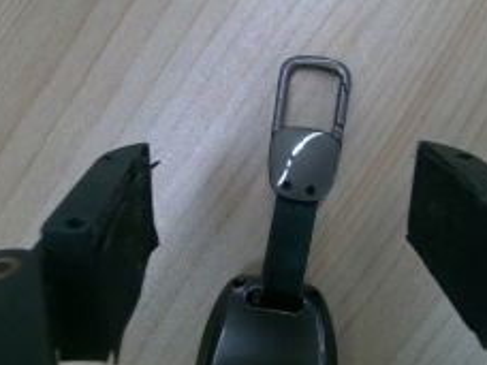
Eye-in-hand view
Query: Would the metal key clip located at (306, 148) turn out narrow enough for fingers spreading to 1.3 in?
Result: yes
Query: Toward the key fob located at (268, 346), how far does the metal key clip located at (306, 148) need to go in each camera direction: left/right, up/down, forward/back? Measure in inches. Positive means right and up and forward.
Result: (-0.4, -2.2, -0.2)
